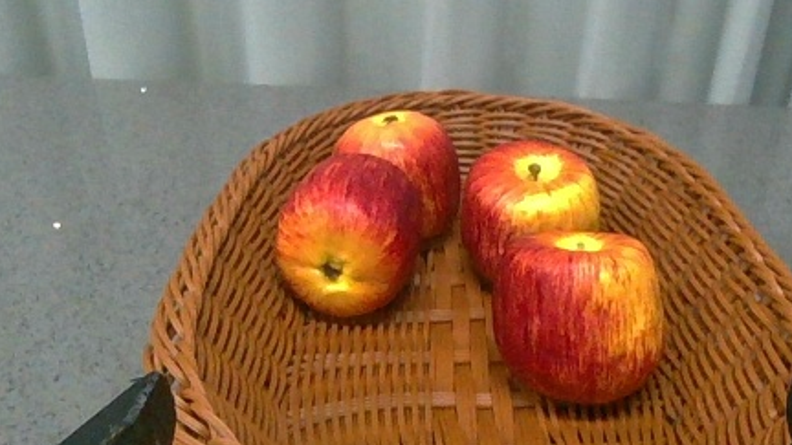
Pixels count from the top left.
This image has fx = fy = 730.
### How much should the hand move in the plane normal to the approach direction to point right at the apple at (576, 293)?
5.4 cm to the right, 8.2 cm down

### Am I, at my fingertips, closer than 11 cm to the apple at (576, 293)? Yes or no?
No

